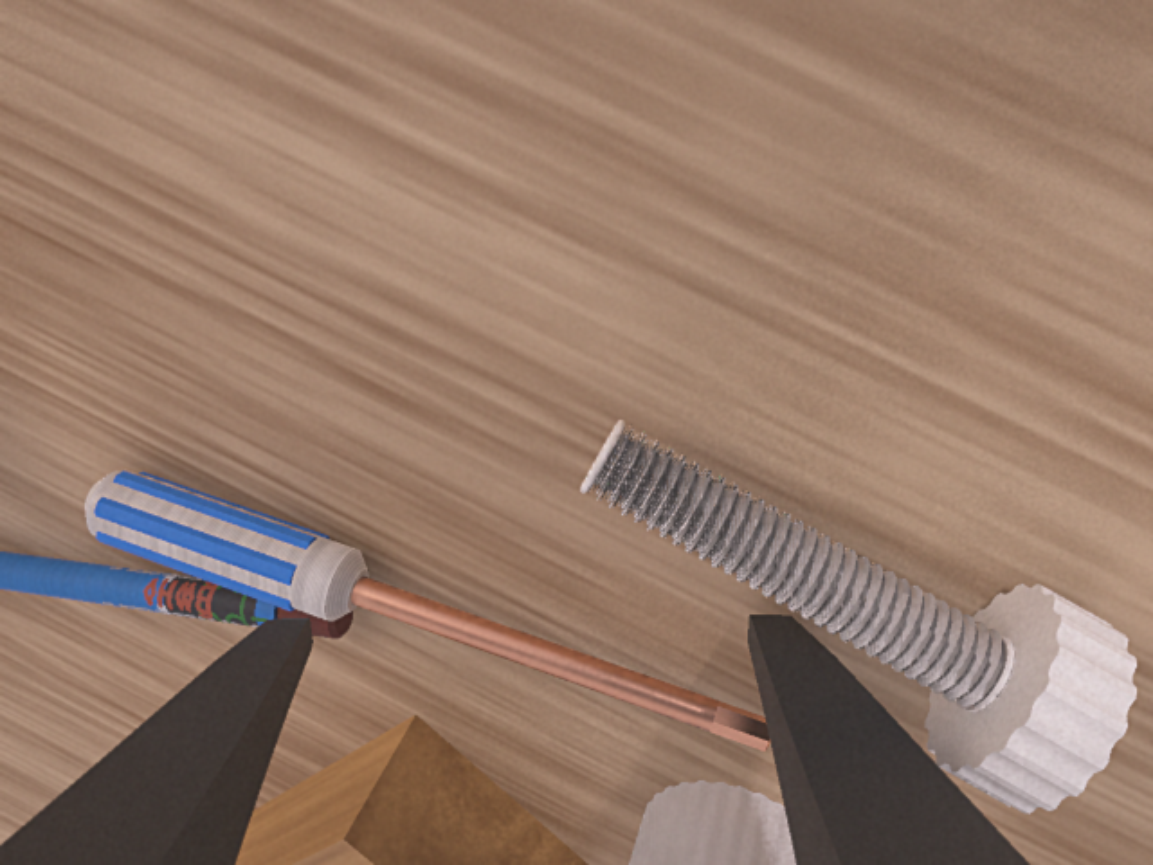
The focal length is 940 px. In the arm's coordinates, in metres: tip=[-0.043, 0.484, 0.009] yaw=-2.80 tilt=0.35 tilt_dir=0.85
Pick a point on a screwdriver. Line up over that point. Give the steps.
Screwdriver: at (343, 582)
Going straight down, the gripper lands at: (557, 572)
Offset right in the picture ≈ -0.037 m
Offset up in the picture ≈ -0.003 m
Picture right, in the arm's axes = (cos(yaw), sin(yaw)) = (cos(-2.80), sin(-2.80)) = (-0.942, -0.335)
Picture up, in the arm's axes = (-sin(yaw), cos(yaw)) = (0.335, -0.942)
Move = offset right × picture right + offset up × picture up = -0.037 × (-0.942, -0.335) + (-0.003) × (0.335, -0.942) = (0.034, 0.015) m
Goal = tip + move = (-0.043, 0.484) + (0.034, 0.015) = (-0.009, 0.499) m
Length of the move = √(0.034² + 0.015²) = 0.037 m
Lined up already (within 0.02 m)? 0.037 ≥ 0.02, so no
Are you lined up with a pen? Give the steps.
Pen: at (148, 591)
Going straight down, the gripper lands at: (557, 572)
Offset right in the picture ≈ -0.087 m
Offset up in the picture ≈ -0.022 m
Picture right, in the arm's axes = (cos(yaw), sin(yaw)) = (cos(-2.80), sin(-2.80)) = (-0.942, -0.335)
Picture up, in the arm's axes = (-sin(yaw), cos(yaw)) = (0.335, -0.942)
Move = offset right × picture right + offset up × picture up = -0.087 × (-0.942, -0.335) + (-0.022) × (0.335, -0.942) = (0.075, 0.050) m
Goal = tip + move = (-0.043, 0.484) + (0.075, 0.050) = (0.032, 0.534) m
Length of the move = √(0.075² + 0.050²) = 0.090 m
Lined up (within 0.02 m)? 0.090 ≥ 0.02, so no
